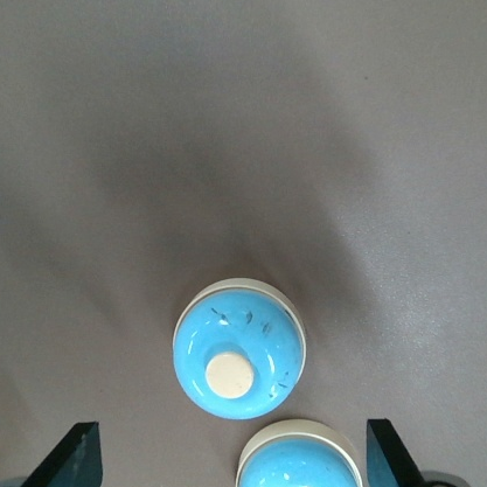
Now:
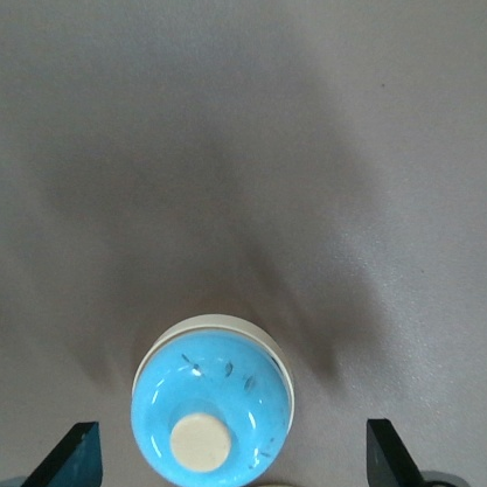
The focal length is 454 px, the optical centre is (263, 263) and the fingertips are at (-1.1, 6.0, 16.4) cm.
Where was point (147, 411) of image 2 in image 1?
[187, 354]
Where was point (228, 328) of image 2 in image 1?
[248, 287]
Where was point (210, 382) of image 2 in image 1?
[235, 328]
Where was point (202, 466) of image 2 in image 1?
[232, 393]
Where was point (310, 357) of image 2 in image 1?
[317, 311]
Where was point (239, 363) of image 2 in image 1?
[258, 313]
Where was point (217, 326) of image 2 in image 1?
[239, 286]
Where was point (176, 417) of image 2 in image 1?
[210, 356]
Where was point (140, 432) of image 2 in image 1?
[182, 371]
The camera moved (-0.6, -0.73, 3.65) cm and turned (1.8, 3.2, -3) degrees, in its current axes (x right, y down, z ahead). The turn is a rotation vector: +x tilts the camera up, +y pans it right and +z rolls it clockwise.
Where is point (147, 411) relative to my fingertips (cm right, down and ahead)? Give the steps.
Match in image 1: (187, 354)
Lens distortion: small
With the camera's turn undone = (187, 354) rotated by (-1.8, -3.2, 3) degrees = (155, 365)
Disparity in y = 365 - 411 = -46 px
Pixels from centre = 365 - 263 = 102 px
Depth = (focal length × move down - pixels from centre × move ahead) / disparity = (454 × (-0.73) - 102 × 3.65) / (-46) = (-331.42 - 372.3) / (-46) = -703.72 / (-46) = 15.3 cm
Right of the camera = (x - centre x) × depth / focal length = (147 - 263) × 15.3 / 454 = -3.9 cm
Down from the camera = (y - centre y) × depth / focal length = (411 - 263) × 15.3 / 454 = 5.0 cm
From the fingertips = (right, down, depth) - fingertips = (-3.9, 5.0, 15.3) - (-1.1, 6.0, 16.4) = (-2.8, -1.0, -1.1) cm
Would closing now pinch that exact spot? maybe
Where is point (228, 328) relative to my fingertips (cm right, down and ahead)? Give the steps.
Match in image 1: (248, 287)
Lens distortion: small
With the camera's turn undone = (248, 287) rotated by (-1.8, -3.2, 3) degrees = (221, 300)
Disparity in y = 300 - 328 = -28 px
Pixels from centre = 300 - 263 = 37 px
Depth = (focal length × move down - pixels from centre × move ahead) / disparity = (454 × (-0.73) - 37 × 3.65) / (-28) = (-331.42 - 135.05) / (-28) = -466.47 / (-28) = 16.7 cm
Right of the camera = (x - centre x) × depth / focal length = (228 - 263) × 16.7 / 454 = -1.3 cm
Down from the camera = (y - centre y) × depth / focal length = (328 - 263) × 16.7 / 454 = 2.4 cm
From the fingertips = (right, down, depth) - fingertips = (-1.3, 2.4, 16.7) - (-1.1, 6.0, 16.4) = (-0.2, -3.6, 0.3) cm
Would closing now pinch that exact spot? no
